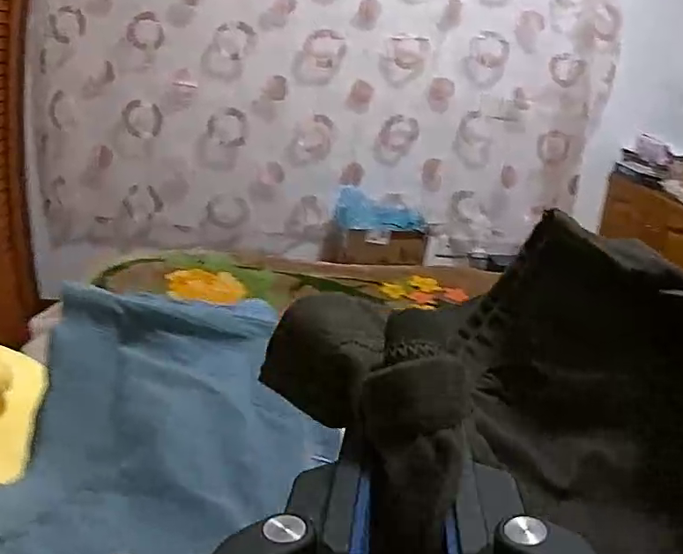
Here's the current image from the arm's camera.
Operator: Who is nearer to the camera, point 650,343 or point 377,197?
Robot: Point 650,343
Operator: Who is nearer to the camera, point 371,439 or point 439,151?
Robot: Point 371,439
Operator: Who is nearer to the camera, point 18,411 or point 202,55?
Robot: Point 18,411
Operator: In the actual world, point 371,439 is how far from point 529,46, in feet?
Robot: 7.0 feet
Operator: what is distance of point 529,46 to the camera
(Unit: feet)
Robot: 6.2 feet
